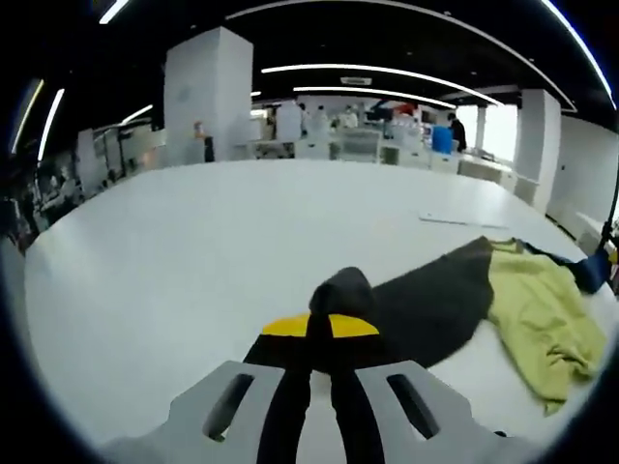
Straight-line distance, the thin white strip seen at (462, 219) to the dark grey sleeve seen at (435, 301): 0.314 m.
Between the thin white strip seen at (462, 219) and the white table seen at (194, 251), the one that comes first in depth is the white table.
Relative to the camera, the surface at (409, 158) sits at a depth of 2.067 m.
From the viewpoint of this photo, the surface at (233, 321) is 0.186 m away.
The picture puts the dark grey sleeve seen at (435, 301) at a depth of 0.199 m.
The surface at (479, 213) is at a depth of 0.452 m.
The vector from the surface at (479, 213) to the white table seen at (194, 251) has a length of 0.684 m.
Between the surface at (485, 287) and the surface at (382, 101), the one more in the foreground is the surface at (485, 287).
